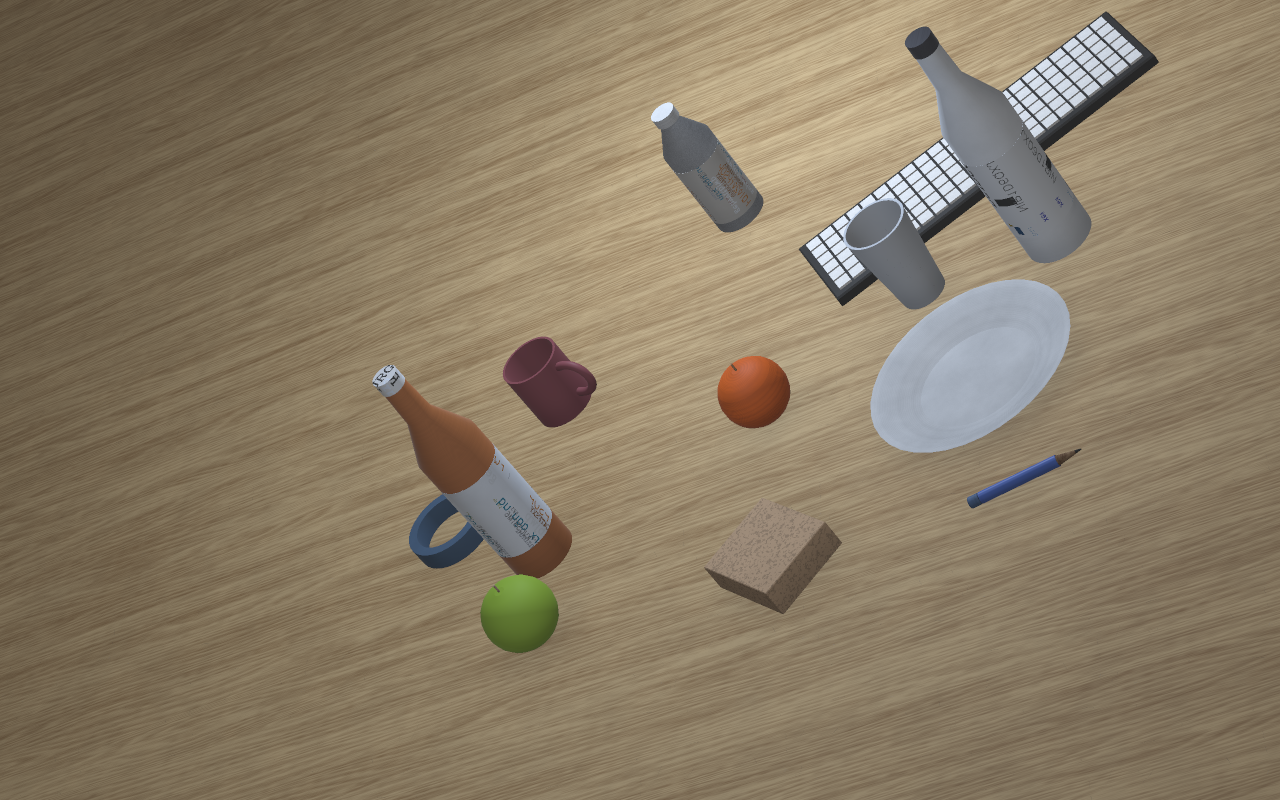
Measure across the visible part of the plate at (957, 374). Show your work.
Physical size ≈ 23.4 cm
Edges: (878, 433), (1062, 299)
Size in the image = √((1062 - 878)² + (433 - 299)²) = 228 px
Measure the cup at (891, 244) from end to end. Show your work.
Physical size ≈ 12.3 cm
Edges: (861, 210), (937, 296)
Size in the image = √((937 - 861)² + (296 - 210)²) = 115 px
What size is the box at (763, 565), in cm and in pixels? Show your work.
Physical size ≈ 10.6 cm
Edges: (739, 595), (805, 515)
Size in the image = √((805 - 739)² + (595 - 515)²) = 104 px
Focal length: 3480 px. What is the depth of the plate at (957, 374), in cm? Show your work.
Depth = focal length × physical size / size in the image = 3480 × 23.4 / 228 = 357.2 cm
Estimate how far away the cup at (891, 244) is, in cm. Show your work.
Depth = focal length × physical size / size in the image = 3480 × 12.3 / 115 = 372.2 cm
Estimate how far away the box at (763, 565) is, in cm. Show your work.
Depth = focal length × physical size / size in the image = 3480 × 10.6 / 104 = 354.7 cm
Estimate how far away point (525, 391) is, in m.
3.942
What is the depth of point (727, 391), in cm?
371.4
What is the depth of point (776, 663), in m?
3.471
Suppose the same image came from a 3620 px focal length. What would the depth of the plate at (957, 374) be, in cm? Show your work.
Depth = focal length × physical size / size in the image = 3620 × 23.4 / 228 = 371.5 cm
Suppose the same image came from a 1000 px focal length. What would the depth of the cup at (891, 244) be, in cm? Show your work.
Depth = focal length × physical size / size in the image = 1000 × 12.3 / 115 = 107.0 cm
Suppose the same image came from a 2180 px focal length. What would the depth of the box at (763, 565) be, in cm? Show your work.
Depth = focal length × physical size / size in the image = 2180 × 10.6 / 104 = 222.2 cm
